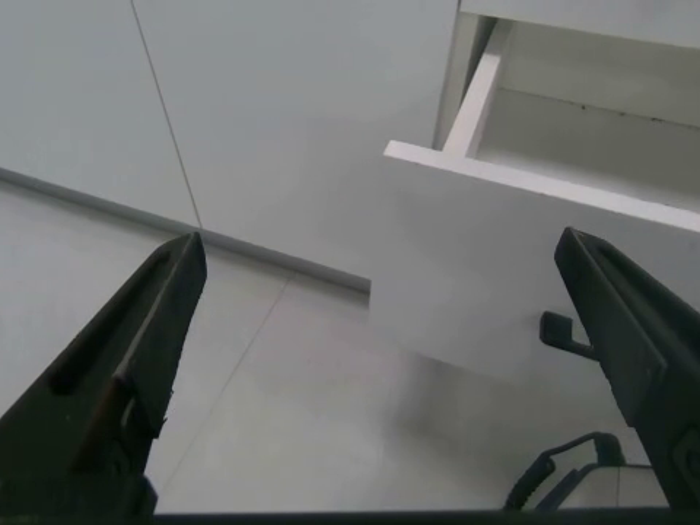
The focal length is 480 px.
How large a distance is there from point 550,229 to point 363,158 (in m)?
0.361

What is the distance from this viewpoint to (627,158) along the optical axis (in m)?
0.596

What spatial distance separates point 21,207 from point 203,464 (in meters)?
0.730

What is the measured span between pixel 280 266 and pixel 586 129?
56.8 centimetres

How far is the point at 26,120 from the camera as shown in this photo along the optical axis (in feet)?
2.673

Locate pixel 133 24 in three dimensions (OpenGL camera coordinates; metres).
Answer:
(-0.273, 0.300, -0.597)

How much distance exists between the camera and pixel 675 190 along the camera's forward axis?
1.831 feet

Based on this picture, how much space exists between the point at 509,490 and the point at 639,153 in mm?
488

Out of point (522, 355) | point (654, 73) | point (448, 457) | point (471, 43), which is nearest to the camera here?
point (522, 355)

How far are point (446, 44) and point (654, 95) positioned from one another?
1.099 ft

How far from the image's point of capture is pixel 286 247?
0.806 metres

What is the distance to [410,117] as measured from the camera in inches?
21.86

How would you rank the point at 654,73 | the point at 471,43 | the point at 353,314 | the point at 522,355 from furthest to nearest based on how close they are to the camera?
the point at 353,314
the point at 654,73
the point at 471,43
the point at 522,355

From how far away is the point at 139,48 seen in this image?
2.039 feet

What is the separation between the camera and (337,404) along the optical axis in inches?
29.94

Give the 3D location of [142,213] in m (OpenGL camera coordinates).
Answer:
(-0.428, 0.101, -0.977)

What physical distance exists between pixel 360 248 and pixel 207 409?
13.83 inches

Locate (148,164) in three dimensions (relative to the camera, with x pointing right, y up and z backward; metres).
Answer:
(-0.333, 0.162, -0.782)

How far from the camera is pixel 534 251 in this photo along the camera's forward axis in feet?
1.018

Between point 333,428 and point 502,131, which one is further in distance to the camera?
point 333,428

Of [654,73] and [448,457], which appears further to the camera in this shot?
[448,457]

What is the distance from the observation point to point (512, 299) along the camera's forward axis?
13.66 inches

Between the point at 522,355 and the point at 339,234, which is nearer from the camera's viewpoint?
the point at 522,355
